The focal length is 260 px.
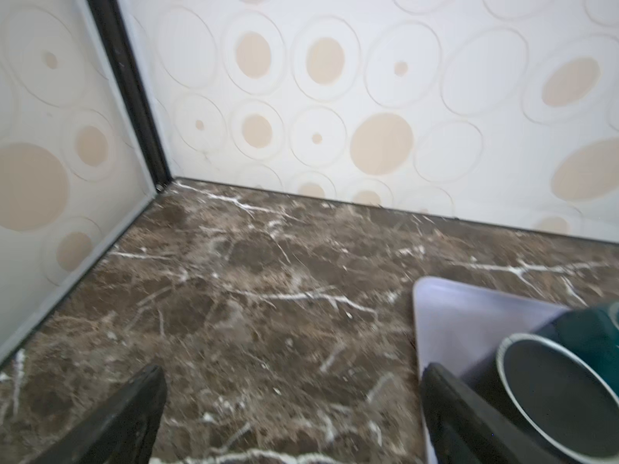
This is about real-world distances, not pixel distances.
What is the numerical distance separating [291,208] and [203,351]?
0.874 ft

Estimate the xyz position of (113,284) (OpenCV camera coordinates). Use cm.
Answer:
(-26.5, 6.6, 33.1)

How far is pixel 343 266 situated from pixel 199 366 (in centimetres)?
22.3

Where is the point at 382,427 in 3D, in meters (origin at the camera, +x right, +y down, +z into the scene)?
(0.068, 0.175, 0.253)

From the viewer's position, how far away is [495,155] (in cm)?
45.3

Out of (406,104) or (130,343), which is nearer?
(130,343)

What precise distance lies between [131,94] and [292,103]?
10.82 inches

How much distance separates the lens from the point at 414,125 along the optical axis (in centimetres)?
44.0

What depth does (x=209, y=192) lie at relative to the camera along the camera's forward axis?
489mm

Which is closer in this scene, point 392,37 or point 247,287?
point 247,287

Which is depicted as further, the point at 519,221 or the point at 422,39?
the point at 519,221

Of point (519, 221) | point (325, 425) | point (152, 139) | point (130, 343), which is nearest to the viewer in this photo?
point (325, 425)

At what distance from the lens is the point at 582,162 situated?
442 millimetres

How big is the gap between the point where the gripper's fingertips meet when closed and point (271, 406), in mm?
198

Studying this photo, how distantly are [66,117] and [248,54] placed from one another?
27.6 centimetres

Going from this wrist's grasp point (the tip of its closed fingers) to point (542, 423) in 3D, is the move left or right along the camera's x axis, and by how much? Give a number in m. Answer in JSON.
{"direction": "right", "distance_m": 0.159}

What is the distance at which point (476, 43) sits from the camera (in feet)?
1.203

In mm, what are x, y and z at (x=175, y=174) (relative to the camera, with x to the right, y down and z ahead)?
(-297, -117, 551)

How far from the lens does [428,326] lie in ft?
1.091

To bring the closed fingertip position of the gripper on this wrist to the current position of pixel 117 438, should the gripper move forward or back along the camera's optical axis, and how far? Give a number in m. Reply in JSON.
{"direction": "back", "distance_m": 0.027}

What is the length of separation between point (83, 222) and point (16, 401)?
0.243 m

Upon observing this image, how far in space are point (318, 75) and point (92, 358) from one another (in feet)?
1.507

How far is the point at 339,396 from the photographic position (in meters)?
0.268

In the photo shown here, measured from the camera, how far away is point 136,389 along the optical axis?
0.075 meters

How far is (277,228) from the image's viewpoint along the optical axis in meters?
0.434

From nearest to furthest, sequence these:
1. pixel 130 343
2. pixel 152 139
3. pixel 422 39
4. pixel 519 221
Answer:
pixel 130 343 < pixel 422 39 < pixel 152 139 < pixel 519 221

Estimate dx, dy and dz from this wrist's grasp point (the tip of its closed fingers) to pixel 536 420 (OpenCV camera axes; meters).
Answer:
(0.157, 0.065, 0.089)
